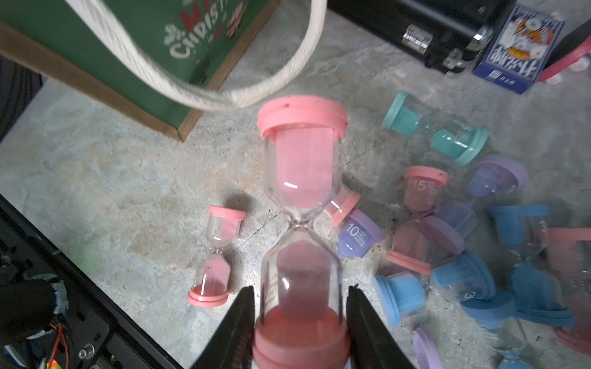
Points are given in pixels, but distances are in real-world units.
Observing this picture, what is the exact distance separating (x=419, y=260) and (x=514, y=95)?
237 mm

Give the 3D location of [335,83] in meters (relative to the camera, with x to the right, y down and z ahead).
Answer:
(0.049, -0.129, 0.291)

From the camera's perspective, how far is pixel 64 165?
0.324 metres

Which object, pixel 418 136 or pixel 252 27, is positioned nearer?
pixel 418 136

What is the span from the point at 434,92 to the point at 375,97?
0.251ft

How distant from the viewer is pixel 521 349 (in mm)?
215

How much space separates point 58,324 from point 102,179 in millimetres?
177

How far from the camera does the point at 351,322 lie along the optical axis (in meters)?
0.082

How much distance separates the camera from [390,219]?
256 millimetres

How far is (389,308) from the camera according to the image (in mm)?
200

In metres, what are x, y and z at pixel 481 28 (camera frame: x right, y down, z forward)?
(0.188, -0.149, 0.214)

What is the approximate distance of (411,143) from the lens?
26.6cm

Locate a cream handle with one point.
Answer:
(259,92)

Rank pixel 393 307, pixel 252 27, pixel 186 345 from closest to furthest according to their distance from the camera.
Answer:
pixel 393 307
pixel 186 345
pixel 252 27

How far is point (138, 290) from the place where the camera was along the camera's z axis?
276mm

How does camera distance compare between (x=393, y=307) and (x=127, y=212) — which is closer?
(x=393, y=307)

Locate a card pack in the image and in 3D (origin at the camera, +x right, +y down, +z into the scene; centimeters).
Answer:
[524, 48], at (27.1, -15.2, 25.0)

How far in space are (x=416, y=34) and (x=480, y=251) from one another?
0.817 ft

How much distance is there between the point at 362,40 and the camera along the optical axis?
296mm
